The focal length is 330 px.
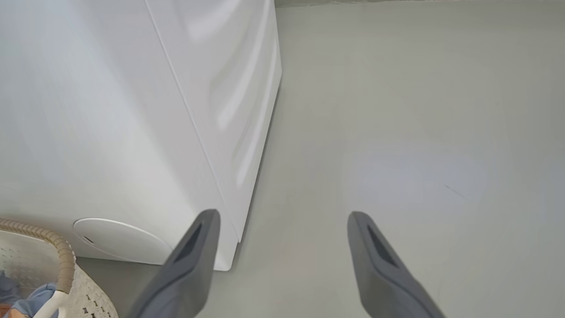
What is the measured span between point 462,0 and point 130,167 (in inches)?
27.42

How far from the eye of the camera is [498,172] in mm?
382

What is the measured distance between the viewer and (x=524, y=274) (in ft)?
1.00

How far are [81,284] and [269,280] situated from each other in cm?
17.2

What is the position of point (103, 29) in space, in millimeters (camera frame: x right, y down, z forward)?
(-79, -57, 141)

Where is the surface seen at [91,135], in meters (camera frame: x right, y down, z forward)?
(-0.114, -0.014, 0.191)

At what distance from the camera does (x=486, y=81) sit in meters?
0.48

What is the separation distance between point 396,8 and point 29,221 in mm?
691

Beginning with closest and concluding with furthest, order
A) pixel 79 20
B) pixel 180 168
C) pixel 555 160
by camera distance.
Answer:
pixel 79 20
pixel 180 168
pixel 555 160

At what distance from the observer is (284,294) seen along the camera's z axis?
0.32m

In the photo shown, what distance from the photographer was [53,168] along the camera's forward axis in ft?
0.75

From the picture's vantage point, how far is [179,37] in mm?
206

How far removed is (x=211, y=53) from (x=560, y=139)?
42.8cm

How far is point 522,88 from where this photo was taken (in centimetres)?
46.7

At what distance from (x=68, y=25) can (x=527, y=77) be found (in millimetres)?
571

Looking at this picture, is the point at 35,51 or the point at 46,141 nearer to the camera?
the point at 35,51

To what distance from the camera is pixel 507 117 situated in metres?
0.43

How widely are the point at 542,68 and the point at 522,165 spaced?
209mm

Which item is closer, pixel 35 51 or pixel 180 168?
pixel 35 51

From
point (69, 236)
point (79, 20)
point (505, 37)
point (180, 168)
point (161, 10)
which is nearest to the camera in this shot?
point (79, 20)

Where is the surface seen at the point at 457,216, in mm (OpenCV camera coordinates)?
(189, 62, 352)

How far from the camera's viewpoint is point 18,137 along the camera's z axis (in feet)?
0.68

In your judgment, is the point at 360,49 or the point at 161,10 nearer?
the point at 161,10
